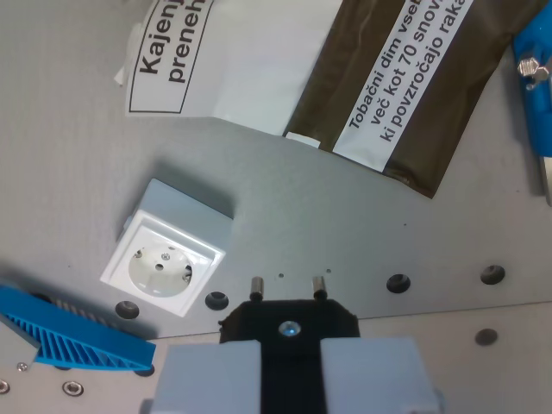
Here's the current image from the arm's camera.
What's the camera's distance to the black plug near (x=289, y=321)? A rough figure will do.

Its depth is about 0.12 metres.

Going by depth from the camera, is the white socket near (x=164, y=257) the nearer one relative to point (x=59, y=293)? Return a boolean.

true

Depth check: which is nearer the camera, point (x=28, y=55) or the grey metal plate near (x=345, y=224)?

Point (x=28, y=55) is closer to the camera.

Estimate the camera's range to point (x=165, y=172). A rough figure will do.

Approximately 0.36 metres.

